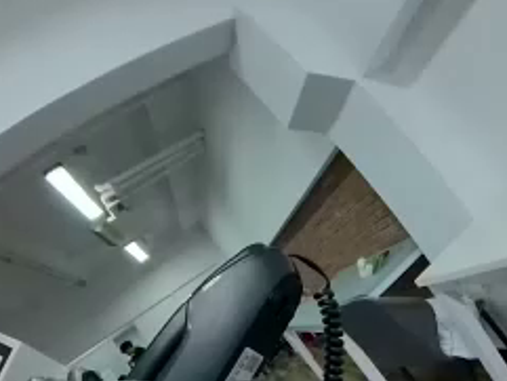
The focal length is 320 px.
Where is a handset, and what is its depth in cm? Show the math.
Pixel: (224, 314)
Edges: (190, 300), (259, 360)
Size in the image = sqrt((259 - 190)**2 + (360 - 300)**2) = 91 px
Real size ~ 5.3 cm
Distance from the camera = focal length * real size / size in the image = 320 * 5.3 / 91 = 18.6 cm
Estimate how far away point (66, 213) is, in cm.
391.5
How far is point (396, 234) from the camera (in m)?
1.857
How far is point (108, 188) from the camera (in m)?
3.074
